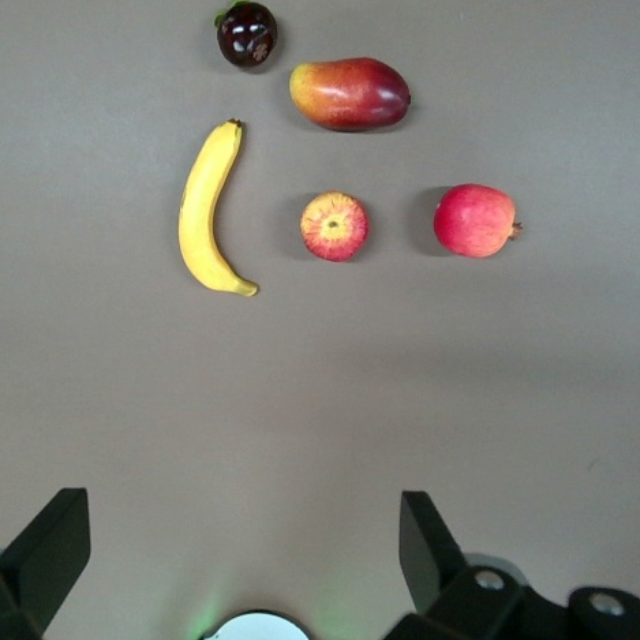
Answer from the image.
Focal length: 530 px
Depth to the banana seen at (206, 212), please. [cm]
57.5 centimeters

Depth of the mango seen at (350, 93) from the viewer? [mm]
514 millimeters

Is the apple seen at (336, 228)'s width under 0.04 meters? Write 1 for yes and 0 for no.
0

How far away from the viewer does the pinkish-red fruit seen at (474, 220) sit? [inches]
20.3 inches

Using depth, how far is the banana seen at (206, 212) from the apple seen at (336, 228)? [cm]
14.4 centimeters

